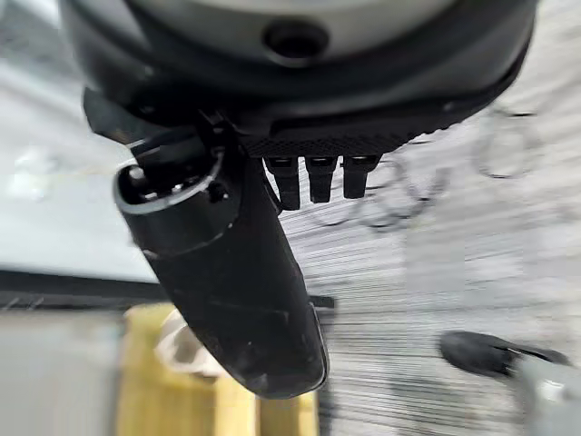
I want the one farther from the camera, point (269,384) or point (141,182). Point (269,384) is more distant.
the depth at point (279,312), in mm? Point (279,312) sits about 78 millimeters away.
Tell me which of point (560,325) and point (211,343) sits nearer to the lens. Point (211,343) sits closer.
Find the distance between point (269,384) and point (279,312). Use mm. About 34 millimeters.
